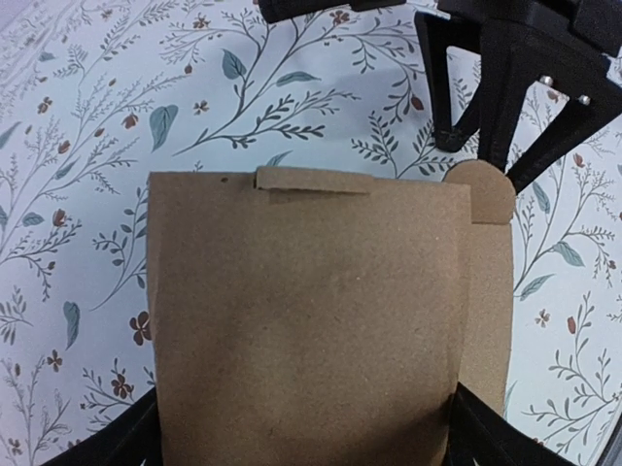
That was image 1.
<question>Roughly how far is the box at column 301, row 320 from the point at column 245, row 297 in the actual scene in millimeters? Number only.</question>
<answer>14</answer>
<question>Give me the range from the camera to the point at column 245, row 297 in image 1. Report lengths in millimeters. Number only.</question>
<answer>74</answer>
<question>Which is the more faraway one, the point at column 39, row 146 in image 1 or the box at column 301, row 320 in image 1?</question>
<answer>point at column 39, row 146 in image 1</answer>
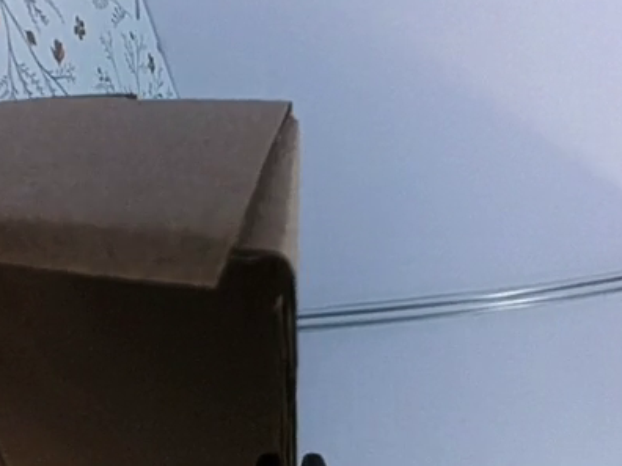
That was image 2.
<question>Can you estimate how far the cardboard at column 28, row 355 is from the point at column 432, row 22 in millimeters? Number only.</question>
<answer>486</answer>
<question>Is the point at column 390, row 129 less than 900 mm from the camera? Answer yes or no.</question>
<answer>Yes</answer>
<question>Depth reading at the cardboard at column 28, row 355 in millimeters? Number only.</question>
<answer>123</answer>
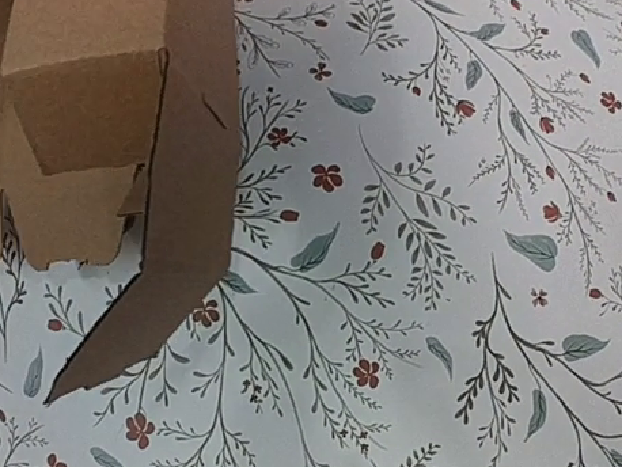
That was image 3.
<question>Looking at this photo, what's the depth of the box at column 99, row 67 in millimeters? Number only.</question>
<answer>105</answer>
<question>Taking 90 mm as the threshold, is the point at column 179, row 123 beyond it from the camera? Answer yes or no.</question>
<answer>Yes</answer>
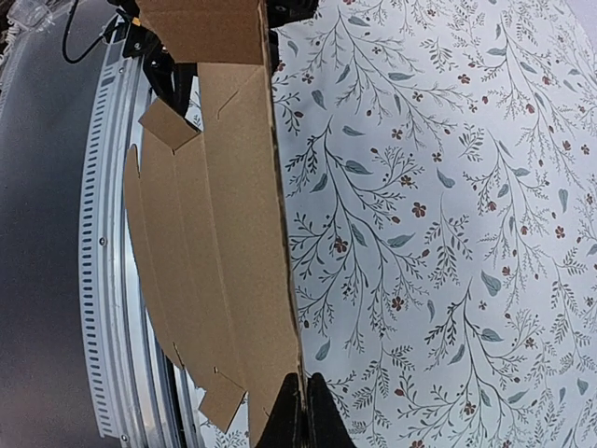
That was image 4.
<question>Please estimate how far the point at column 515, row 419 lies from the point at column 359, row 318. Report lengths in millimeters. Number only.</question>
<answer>252</answer>
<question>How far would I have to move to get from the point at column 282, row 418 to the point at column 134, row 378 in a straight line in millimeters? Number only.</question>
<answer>374</answer>
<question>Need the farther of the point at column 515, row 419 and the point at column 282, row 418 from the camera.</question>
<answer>point at column 515, row 419</answer>
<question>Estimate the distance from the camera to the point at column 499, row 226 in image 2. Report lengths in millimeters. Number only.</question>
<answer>758</answer>
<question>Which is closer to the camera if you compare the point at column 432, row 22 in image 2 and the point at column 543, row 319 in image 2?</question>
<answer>point at column 432, row 22 in image 2</answer>
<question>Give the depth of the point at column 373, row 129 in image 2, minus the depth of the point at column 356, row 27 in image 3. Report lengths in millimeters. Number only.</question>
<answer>335</answer>
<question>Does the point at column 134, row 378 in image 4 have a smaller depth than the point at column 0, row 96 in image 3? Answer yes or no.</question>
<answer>No</answer>
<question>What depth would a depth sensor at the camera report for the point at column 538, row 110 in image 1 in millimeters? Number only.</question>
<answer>193</answer>
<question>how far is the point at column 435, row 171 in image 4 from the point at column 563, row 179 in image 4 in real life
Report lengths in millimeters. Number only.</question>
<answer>196</answer>
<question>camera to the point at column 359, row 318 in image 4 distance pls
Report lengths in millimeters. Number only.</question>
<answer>325</answer>
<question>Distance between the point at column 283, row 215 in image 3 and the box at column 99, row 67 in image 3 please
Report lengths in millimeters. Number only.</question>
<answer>147</answer>
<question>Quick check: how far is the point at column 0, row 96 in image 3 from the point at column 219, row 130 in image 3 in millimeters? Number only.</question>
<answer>152</answer>
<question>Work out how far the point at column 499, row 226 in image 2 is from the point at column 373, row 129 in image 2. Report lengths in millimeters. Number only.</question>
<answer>279</answer>
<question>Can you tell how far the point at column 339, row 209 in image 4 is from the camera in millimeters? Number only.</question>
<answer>347</answer>
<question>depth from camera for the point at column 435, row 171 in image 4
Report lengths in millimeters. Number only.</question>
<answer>342</answer>
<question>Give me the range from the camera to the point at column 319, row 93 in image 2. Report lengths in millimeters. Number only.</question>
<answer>565</answer>
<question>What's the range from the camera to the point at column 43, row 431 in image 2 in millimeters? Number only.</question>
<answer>133</answer>
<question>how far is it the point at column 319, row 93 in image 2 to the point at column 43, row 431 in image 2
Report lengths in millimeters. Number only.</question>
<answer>488</answer>
